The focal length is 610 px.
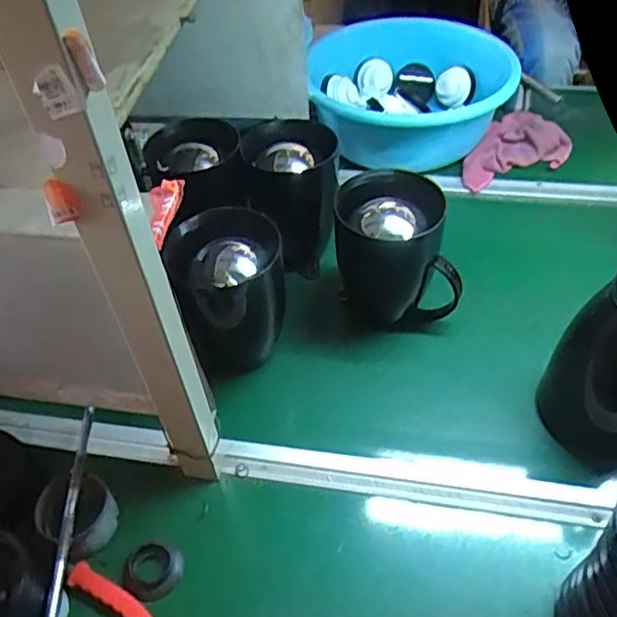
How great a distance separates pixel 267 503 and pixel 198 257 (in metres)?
0.279

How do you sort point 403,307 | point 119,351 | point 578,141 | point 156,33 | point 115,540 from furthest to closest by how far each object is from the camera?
point 578,141, point 403,307, point 115,540, point 119,351, point 156,33

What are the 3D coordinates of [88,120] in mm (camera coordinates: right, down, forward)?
(-116, -100, 320)

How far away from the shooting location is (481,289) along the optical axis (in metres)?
0.781

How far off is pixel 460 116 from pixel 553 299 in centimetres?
27.5

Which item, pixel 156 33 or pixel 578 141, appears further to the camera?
pixel 578 141

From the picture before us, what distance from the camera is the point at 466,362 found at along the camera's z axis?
28.96 inches

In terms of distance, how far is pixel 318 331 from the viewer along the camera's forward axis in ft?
2.568

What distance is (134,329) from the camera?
543 mm

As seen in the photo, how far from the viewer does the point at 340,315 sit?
0.788 metres

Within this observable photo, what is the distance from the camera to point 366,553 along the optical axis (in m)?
0.624

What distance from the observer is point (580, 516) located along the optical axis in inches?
24.36

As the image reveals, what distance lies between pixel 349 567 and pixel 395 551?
5.1 cm

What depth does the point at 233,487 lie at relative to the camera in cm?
67.4

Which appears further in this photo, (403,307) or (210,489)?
(403,307)

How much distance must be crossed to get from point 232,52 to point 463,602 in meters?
0.658

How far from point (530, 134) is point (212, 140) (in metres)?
0.460

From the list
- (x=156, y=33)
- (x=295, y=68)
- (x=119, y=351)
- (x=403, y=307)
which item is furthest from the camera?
(x=295, y=68)

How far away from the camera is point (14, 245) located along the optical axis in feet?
1.509

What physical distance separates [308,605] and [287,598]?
0.022 metres

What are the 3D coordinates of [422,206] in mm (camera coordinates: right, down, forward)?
(127, -114, 674)

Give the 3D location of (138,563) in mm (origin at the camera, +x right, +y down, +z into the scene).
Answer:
(-173, 259, 613)

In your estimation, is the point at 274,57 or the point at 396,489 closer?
the point at 396,489
